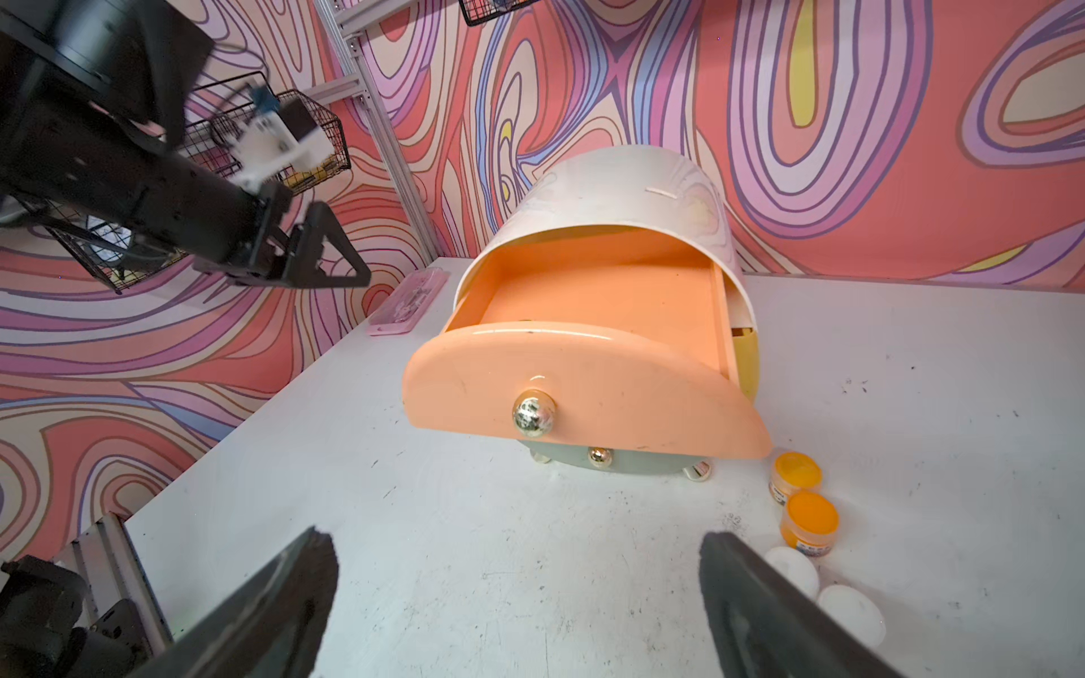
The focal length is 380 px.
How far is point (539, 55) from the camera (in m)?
0.599
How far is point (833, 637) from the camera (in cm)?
6.5
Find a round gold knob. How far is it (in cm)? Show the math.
Pixel: (533, 411)
Endpoints: (513, 409), (554, 418)
Span in pixels = √((554 − 513)² + (418 − 409)²) = 42 px
Actual span ≈ 2.1 cm
Distance from the camera = focal length × actual span ÷ span in pixels = 380 × 2.1 ÷ 42 = 19.0 cm
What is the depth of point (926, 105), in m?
0.409
